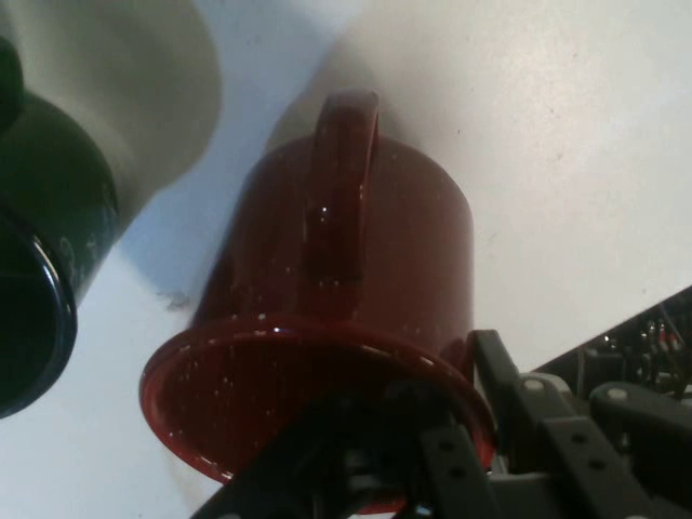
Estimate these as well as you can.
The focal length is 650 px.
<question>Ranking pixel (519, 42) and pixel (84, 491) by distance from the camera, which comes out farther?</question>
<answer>Pixel (84, 491)</answer>
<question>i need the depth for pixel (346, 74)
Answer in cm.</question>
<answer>23.4 centimeters</answer>
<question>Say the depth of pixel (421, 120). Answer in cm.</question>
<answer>24.4 centimeters</answer>
